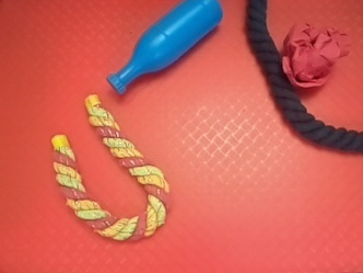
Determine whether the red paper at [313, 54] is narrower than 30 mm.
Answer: No.
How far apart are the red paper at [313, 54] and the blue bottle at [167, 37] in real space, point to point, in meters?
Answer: Around 0.11 m.
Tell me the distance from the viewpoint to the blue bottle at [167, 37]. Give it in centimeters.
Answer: The blue bottle at [167, 37] sits about 29 cm away.
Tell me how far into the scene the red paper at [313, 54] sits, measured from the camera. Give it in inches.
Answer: I'd estimate 11 in.
